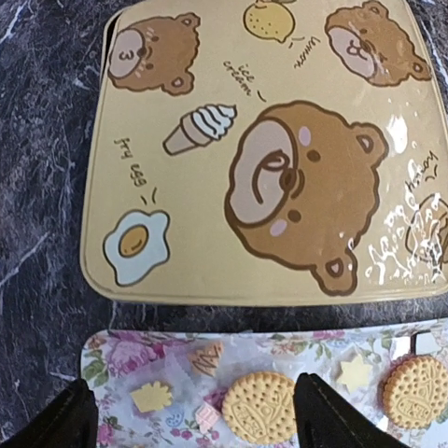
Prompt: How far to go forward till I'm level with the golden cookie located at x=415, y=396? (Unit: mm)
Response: Roughly 24 mm.

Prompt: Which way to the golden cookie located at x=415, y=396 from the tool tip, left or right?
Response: Right, no doubt.

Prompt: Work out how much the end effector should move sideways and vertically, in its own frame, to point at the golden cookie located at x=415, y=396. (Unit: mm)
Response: The gripper should go 133 mm to the right and 63 mm down.

